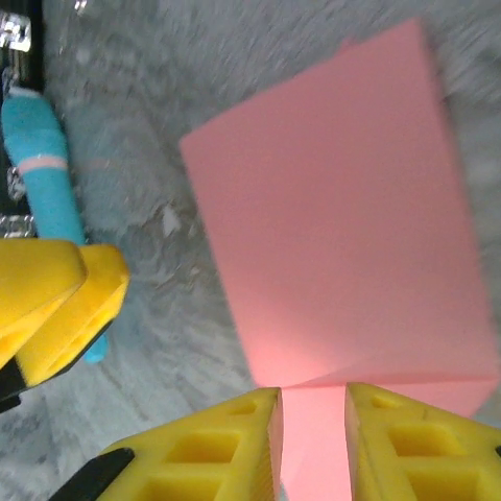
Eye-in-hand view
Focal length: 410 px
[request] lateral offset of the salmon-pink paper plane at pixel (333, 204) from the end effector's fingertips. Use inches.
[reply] right 0.3
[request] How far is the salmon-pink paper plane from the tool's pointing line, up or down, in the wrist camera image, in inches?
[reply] up 1.0
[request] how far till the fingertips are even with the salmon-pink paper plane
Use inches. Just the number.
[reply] 2.7
